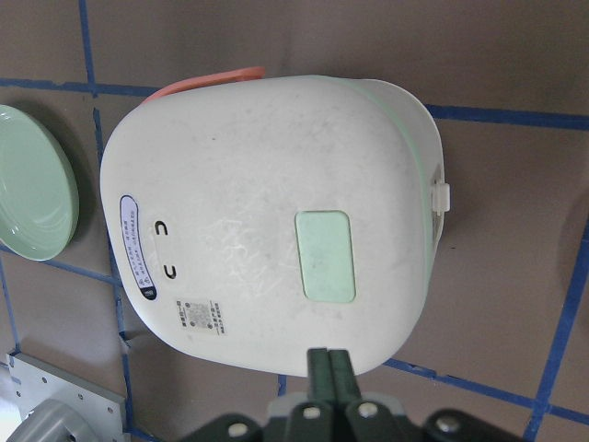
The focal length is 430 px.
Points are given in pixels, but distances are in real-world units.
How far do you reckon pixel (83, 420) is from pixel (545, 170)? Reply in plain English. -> About 70.2 centimeters.
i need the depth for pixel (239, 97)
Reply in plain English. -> 20.3 centimeters from the camera.
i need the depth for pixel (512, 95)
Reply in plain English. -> Somewhere near 30.9 centimeters.
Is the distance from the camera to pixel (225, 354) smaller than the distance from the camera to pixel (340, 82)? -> no
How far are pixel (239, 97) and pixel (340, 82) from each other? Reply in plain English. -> approx 4.8 centimeters
